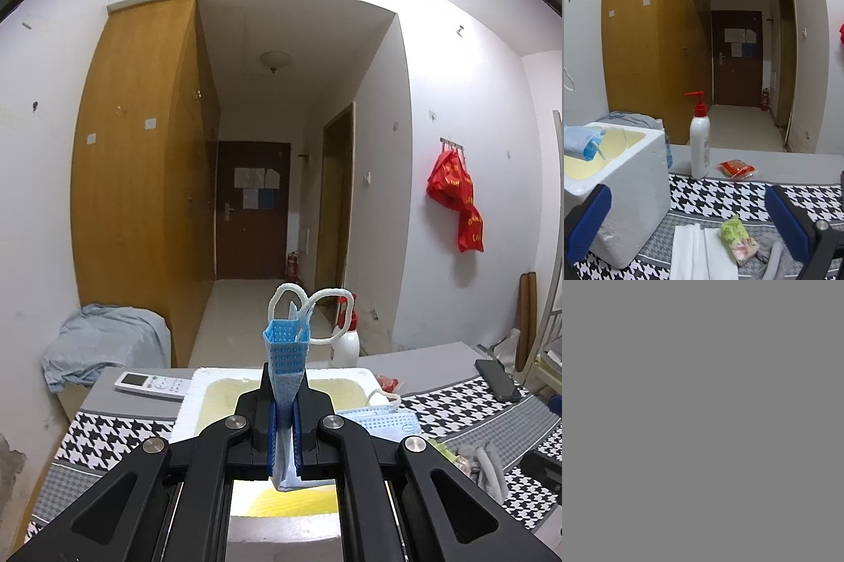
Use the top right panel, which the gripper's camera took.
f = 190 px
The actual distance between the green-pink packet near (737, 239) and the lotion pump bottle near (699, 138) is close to 21.9 cm.
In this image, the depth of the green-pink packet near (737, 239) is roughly 24.1 cm.
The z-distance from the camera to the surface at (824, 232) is 6.3 cm.
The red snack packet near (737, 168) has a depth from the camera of 43.2 cm.
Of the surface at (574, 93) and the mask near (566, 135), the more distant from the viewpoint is the surface at (574, 93).
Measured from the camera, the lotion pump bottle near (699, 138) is 39.0 cm away.
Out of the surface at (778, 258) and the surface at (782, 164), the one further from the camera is the surface at (782, 164).
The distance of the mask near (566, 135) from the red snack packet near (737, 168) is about 35.9 cm.
